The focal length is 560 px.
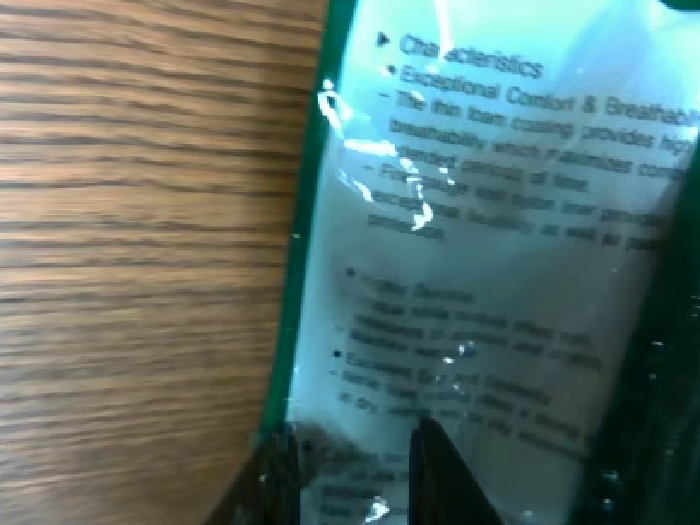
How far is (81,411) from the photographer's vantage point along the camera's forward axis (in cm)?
8.9

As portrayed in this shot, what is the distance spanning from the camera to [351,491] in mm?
101

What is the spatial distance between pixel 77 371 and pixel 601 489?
94 millimetres

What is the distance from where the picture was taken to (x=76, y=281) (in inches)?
3.36

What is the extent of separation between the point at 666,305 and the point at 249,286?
0.073 meters

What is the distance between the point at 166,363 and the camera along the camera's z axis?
0.092 meters

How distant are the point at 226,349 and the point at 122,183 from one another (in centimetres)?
3.2

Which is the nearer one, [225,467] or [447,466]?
[447,466]

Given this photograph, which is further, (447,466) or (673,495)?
(673,495)

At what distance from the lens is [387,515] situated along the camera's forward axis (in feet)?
0.339

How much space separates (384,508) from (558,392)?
0.038 m

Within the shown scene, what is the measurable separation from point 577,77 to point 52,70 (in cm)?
8.2

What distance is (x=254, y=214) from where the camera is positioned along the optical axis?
9.2 cm

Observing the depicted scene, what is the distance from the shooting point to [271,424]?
0.097 m

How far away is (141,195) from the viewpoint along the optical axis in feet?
0.282

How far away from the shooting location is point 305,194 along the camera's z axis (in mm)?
93

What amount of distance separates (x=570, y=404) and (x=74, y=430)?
84 millimetres

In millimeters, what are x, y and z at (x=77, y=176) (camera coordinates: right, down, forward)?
(-40, -13, 83)

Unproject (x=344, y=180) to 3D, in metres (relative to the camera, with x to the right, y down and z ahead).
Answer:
(-0.001, -0.013, 0.091)

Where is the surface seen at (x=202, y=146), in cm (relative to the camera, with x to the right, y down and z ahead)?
(-2.3, -1.8, 8.8)
